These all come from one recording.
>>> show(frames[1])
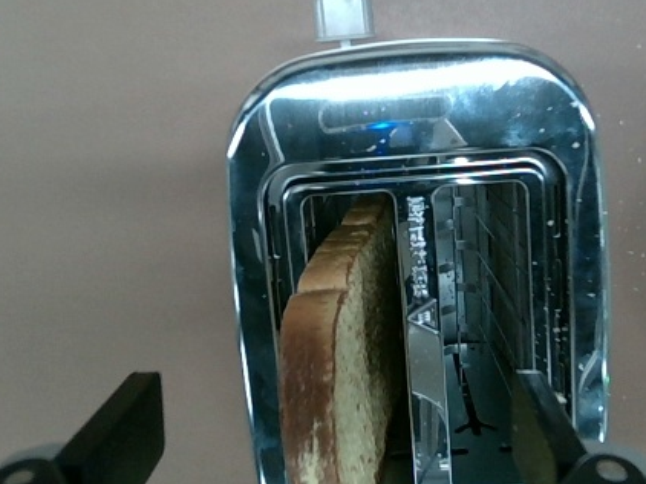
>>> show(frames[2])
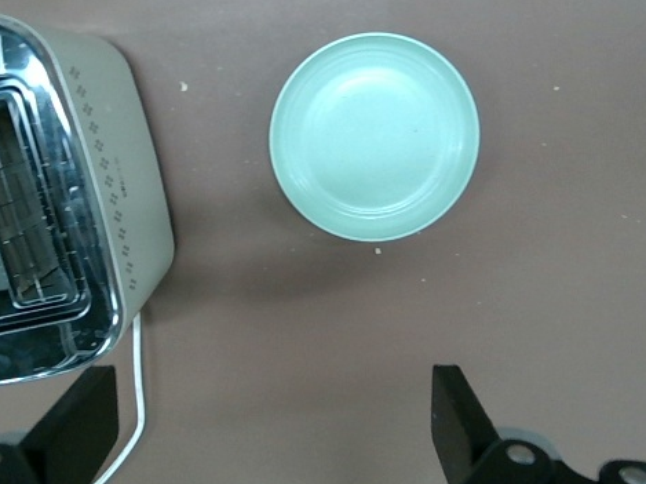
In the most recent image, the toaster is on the left.
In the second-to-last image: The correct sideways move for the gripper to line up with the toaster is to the right.
